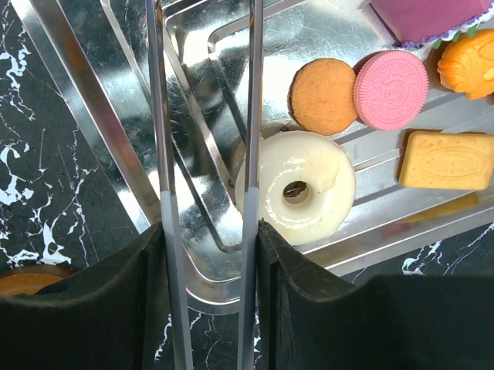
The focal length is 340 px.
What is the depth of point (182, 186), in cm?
21.6
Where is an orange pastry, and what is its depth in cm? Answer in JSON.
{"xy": [488, 65], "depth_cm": 17.8}
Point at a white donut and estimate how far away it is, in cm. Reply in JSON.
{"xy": [302, 157], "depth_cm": 17.9}
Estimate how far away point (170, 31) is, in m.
0.186
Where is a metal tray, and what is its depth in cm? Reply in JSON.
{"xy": [88, 32], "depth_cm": 18.5}
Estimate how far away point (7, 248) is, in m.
0.229
